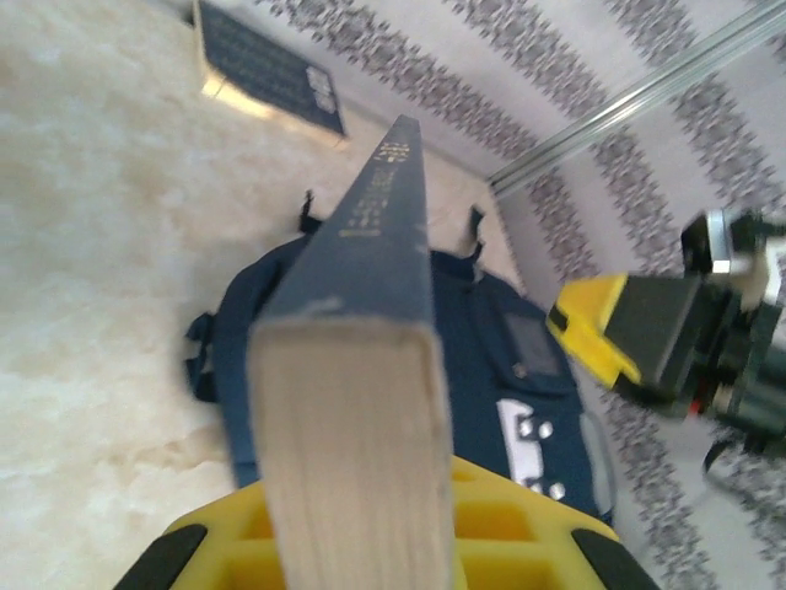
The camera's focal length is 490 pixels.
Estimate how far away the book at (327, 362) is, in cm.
4.4
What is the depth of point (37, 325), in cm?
29.6
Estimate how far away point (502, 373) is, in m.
0.489
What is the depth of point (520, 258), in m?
0.921
